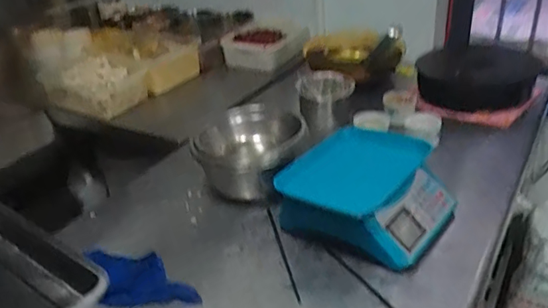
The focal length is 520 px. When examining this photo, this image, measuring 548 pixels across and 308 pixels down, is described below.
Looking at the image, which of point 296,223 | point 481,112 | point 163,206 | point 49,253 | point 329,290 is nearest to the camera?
point 49,253

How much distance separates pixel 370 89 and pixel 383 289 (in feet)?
1.995

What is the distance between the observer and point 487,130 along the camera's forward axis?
1.237 meters

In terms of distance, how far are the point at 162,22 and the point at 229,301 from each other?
124.4 cm

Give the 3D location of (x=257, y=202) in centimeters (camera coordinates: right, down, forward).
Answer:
(-3.5, 10.0, 106.2)

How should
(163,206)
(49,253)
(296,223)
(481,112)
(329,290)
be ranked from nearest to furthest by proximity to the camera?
(49,253) → (329,290) → (296,223) → (163,206) → (481,112)

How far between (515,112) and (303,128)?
1.853 ft

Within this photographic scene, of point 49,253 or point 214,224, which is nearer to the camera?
point 49,253

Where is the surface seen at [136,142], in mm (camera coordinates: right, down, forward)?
(-401, -34, 1509)

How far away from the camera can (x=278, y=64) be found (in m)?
1.574

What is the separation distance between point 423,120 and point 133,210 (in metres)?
0.674

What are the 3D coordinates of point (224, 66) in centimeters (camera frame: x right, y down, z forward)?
(-15.8, -28.0, 166.0)

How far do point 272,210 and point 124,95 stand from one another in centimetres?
60.4

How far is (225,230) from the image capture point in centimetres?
101.7

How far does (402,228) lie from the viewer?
34.24 inches

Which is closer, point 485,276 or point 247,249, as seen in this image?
point 485,276

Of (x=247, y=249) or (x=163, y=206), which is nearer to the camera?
(x=247, y=249)

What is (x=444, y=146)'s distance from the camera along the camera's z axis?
1.245 metres

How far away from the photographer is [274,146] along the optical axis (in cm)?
104.3

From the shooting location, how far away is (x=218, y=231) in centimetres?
102.2

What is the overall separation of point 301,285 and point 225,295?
13.0 centimetres

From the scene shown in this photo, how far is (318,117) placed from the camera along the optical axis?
1295mm

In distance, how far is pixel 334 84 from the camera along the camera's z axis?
137.6 cm
